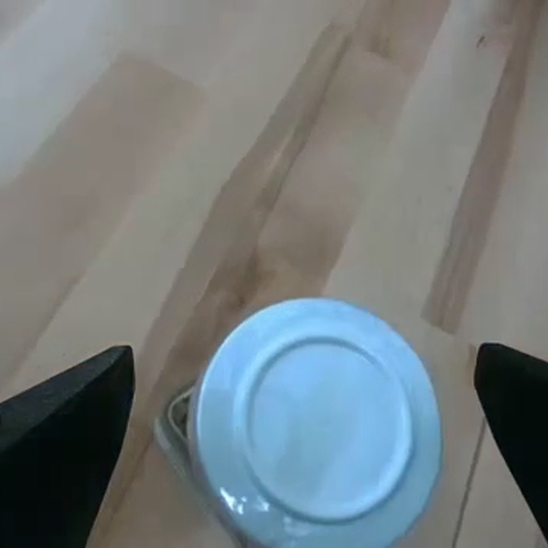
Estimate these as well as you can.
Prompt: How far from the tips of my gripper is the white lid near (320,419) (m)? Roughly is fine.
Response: around 0.03 meters

